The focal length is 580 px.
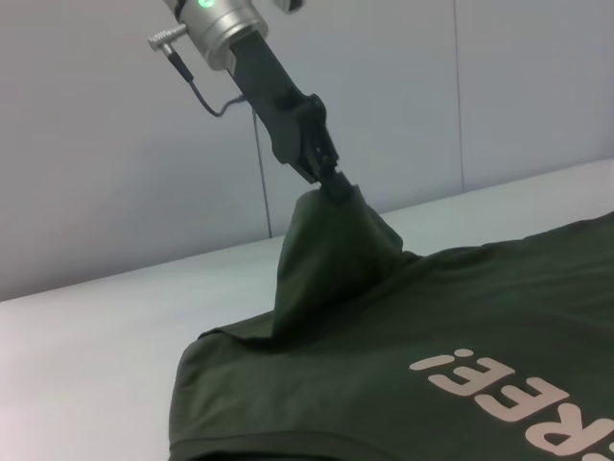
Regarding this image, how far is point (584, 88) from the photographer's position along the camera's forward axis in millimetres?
1141

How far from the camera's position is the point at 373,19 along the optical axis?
0.930 meters

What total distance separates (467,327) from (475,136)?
25.53 inches

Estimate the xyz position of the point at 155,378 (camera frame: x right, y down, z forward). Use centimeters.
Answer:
(-12.6, 11.7, 46.9)

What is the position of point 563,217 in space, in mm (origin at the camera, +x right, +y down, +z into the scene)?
(341, -20, 797)

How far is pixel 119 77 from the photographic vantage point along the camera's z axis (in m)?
0.788

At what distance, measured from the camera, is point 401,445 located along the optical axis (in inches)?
13.16

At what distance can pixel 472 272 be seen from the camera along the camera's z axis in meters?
0.609

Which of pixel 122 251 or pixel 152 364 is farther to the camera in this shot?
pixel 122 251

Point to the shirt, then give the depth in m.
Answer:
(403, 365), 0.428 m

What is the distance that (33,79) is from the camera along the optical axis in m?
0.743

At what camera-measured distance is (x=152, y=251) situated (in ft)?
2.745

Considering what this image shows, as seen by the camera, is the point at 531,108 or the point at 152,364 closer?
the point at 152,364

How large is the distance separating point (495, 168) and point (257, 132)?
0.473m

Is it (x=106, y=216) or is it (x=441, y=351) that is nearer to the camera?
(x=441, y=351)

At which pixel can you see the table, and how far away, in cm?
(97,365), 50.9 cm

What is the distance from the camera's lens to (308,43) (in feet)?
2.925

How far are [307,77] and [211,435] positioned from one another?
651 millimetres

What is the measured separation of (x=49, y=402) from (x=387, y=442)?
0.270m
